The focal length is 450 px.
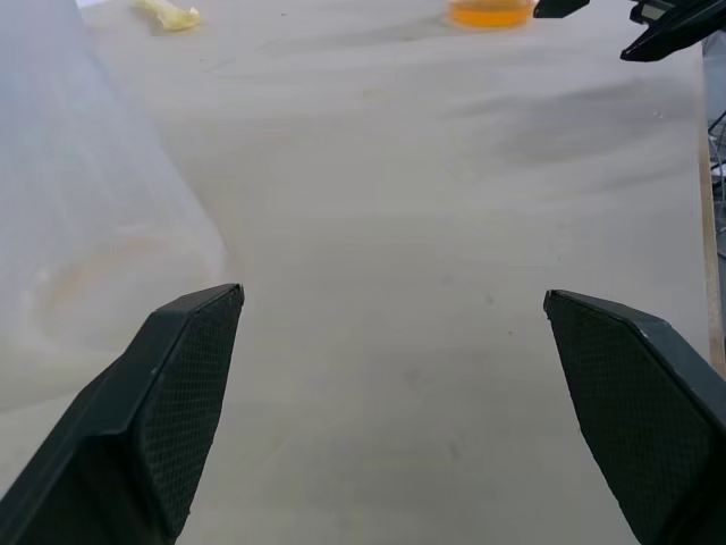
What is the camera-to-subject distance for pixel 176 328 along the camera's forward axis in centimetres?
7.0

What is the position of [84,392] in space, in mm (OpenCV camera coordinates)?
(-39, 17, 63)

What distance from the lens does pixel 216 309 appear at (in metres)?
0.08

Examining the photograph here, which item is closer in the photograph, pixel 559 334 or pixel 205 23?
pixel 559 334

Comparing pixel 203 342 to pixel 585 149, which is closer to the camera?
pixel 203 342

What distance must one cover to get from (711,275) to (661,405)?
153 mm

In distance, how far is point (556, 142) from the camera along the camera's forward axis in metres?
0.27

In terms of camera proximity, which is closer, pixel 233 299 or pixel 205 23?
pixel 233 299

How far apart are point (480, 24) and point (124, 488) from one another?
0.50 metres

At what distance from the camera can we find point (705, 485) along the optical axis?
0.06m

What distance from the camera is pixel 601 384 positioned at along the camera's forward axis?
0.259 feet

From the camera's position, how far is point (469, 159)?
25.8cm

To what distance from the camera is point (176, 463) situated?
0.07 metres

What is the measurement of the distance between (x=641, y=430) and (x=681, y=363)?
0.042 feet

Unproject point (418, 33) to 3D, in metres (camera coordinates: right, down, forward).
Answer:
(0.055, -0.237, 0.438)

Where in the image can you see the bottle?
(92, 227)

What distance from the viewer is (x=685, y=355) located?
66 millimetres
